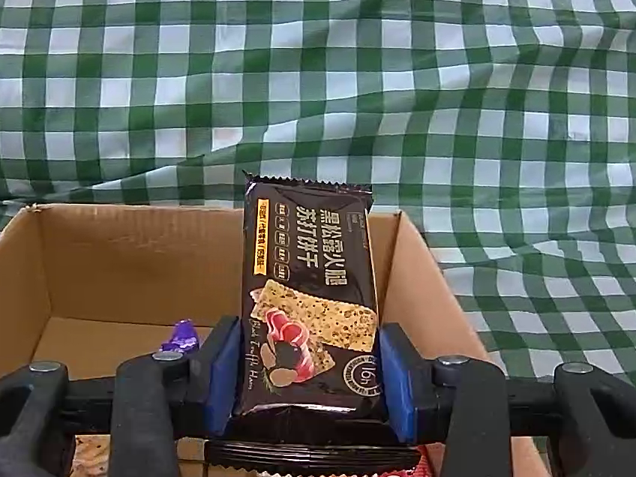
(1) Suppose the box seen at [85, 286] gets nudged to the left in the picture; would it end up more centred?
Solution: no
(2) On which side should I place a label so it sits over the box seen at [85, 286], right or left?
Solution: left
